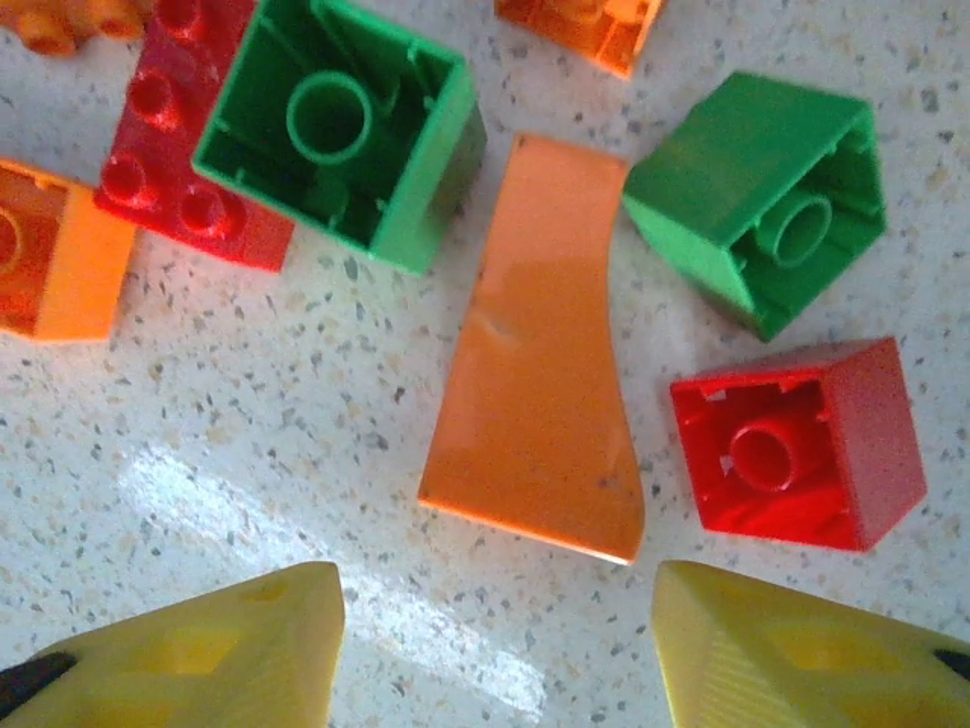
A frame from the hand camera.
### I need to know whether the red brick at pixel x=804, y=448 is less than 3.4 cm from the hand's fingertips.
no

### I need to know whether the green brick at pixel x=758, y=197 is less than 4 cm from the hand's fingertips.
no

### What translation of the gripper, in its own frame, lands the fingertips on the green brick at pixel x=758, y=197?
4.1 cm right, 5.5 cm up, 2.8 cm forward

